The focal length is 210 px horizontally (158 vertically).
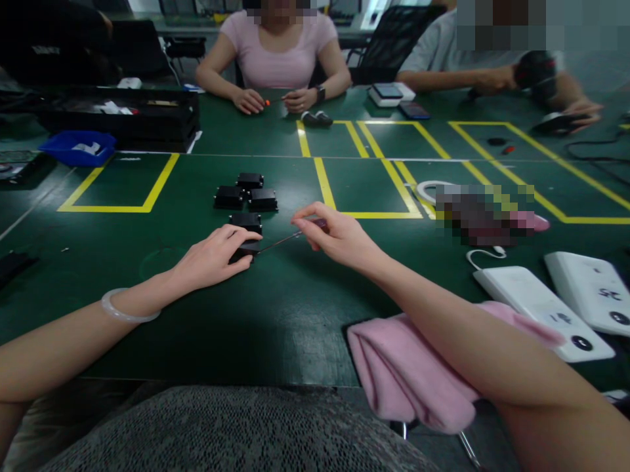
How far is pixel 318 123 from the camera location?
0.692m

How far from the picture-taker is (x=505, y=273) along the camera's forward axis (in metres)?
0.374

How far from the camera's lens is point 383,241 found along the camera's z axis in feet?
1.540

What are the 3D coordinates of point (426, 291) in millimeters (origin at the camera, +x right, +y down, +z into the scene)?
(111, 79, 251)

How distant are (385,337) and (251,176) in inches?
16.20

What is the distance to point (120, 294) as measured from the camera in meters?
0.189

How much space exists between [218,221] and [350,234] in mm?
246

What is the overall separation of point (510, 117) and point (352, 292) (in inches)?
39.58

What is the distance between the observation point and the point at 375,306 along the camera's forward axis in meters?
0.315

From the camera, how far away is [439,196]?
484mm

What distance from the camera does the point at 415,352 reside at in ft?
0.836

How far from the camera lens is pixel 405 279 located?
0.253 metres

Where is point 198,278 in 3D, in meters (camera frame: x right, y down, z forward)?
(-0.147, 0.072, 0.233)

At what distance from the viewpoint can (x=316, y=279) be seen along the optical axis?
326 mm

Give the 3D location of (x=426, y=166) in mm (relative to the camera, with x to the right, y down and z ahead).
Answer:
(256, -225, 607)

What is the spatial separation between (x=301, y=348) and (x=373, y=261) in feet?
0.564

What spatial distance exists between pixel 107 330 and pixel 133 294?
0.171 ft

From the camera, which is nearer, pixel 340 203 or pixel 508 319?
pixel 508 319

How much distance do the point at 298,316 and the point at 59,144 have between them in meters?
0.725
